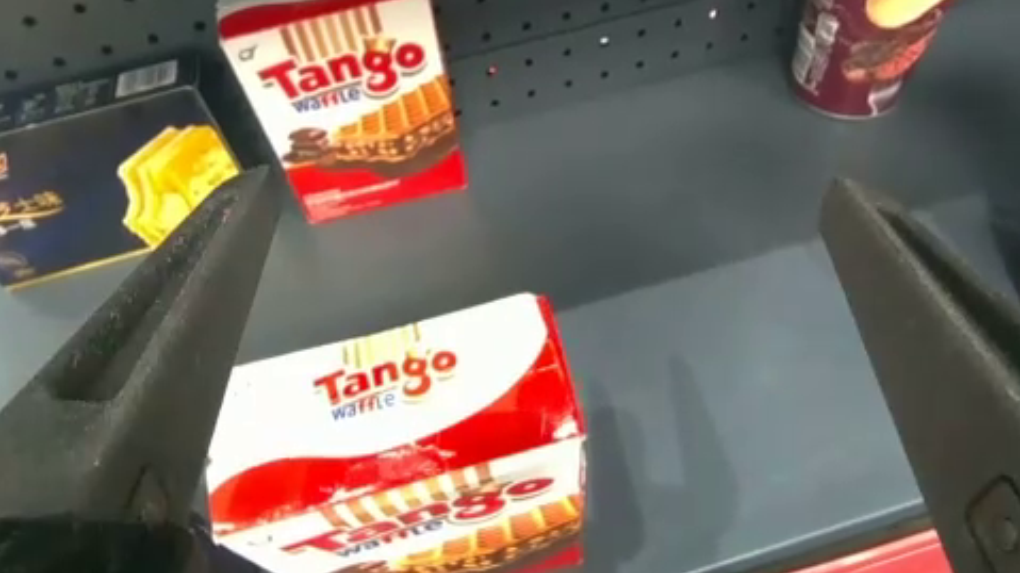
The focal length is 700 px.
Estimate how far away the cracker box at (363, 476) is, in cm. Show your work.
True size ≈ 9.6 cm
Edge pixels: (212, 515), (581, 421)
Size in pixels = sqrt((581 - 212)^2 + (515 - 421)^2) = 381 px
Depth = focal length * true size / size in pixels = 700 * 9.6 / 381 = 17.6 cm
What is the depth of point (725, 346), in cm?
34.4
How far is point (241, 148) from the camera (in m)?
0.421
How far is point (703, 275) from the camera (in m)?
0.371
